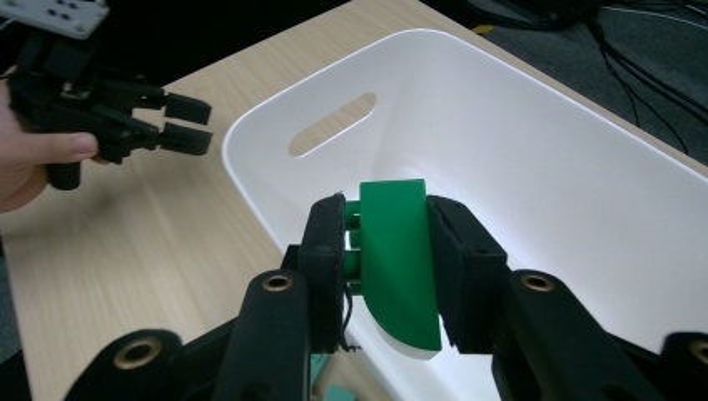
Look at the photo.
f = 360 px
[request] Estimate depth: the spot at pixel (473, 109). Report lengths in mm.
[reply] 271
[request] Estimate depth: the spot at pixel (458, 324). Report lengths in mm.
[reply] 79
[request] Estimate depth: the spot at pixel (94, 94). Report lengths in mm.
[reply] 291
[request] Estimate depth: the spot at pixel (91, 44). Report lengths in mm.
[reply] 263
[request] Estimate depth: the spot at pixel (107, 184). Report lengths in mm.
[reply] 387
